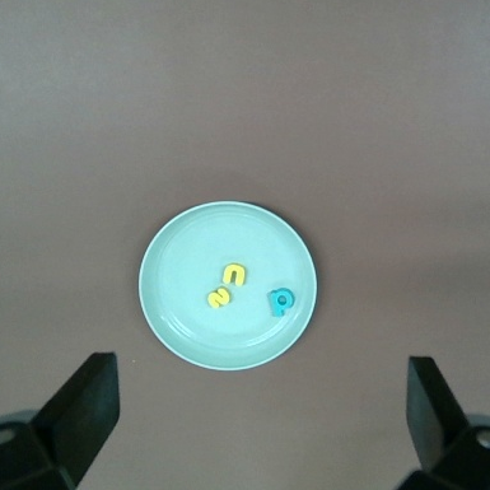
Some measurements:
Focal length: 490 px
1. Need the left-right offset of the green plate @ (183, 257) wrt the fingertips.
left: 11.8 cm
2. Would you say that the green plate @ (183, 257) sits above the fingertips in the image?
yes
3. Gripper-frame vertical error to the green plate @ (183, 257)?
down: 6.6 cm
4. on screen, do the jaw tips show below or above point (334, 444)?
above
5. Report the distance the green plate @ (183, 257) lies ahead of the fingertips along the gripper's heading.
39.5 cm
